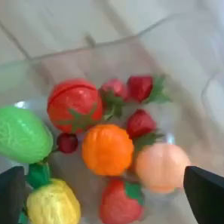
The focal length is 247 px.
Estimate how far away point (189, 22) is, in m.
0.298
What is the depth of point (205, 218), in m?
0.092
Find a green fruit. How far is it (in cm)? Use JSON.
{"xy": [18, 133], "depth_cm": 23.2}
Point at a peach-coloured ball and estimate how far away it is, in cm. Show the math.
Position in the image: (161, 166)
Edges: (152, 191), (169, 144)
Apparent size = √((169 − 152)² + (191 − 144)²) = 50 px
True size ≈ 4.9 cm
Depth = focal length × true size / apparent size = 247 × 4.9 / 50 = 24.2 cm
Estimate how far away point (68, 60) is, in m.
0.285
